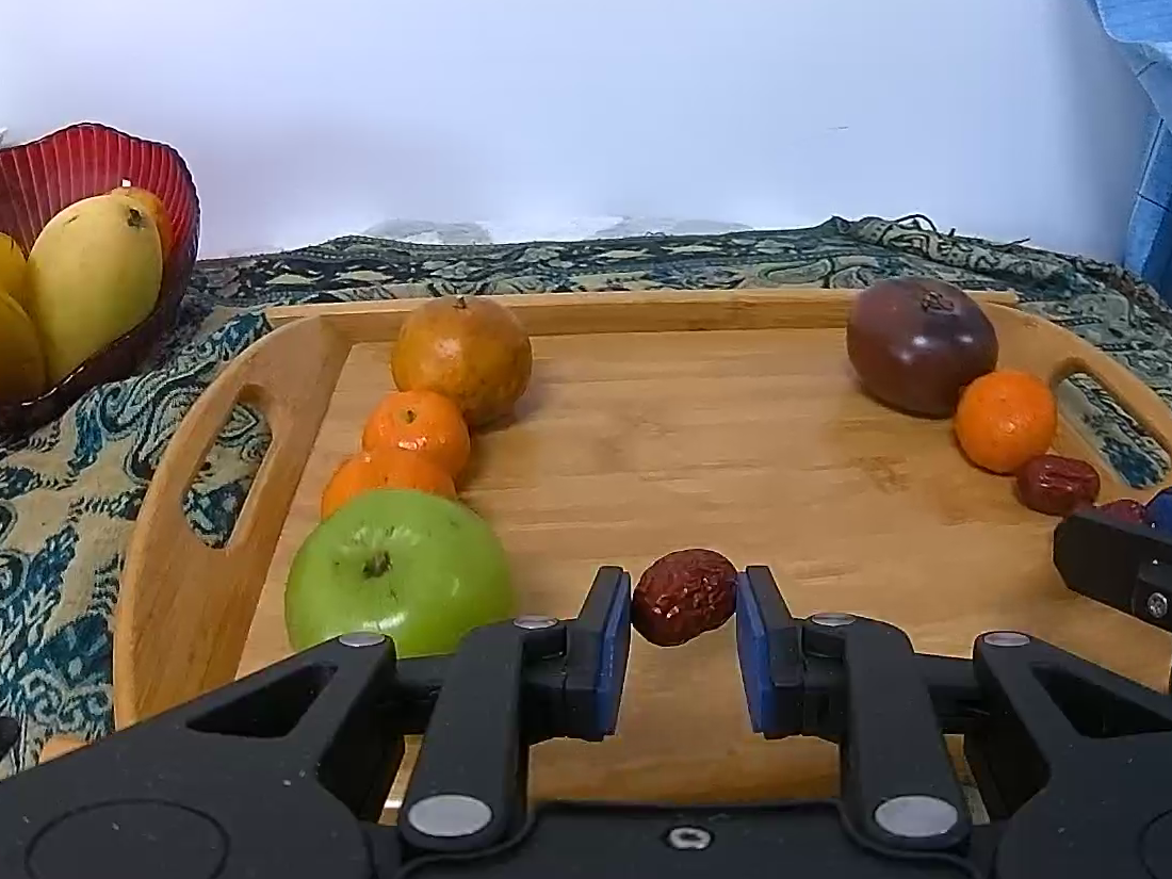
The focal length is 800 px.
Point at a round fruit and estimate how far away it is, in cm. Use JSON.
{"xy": [464, 350], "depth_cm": 27.4}
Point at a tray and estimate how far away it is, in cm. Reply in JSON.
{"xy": [670, 421], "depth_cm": 30.7}
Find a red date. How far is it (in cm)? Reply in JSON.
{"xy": [1055, 484], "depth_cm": 25.8}
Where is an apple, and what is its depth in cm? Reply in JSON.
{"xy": [404, 566], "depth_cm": 16.2}
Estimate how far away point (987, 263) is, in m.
0.502
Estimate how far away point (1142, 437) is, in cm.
32.7
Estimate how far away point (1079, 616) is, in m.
0.224
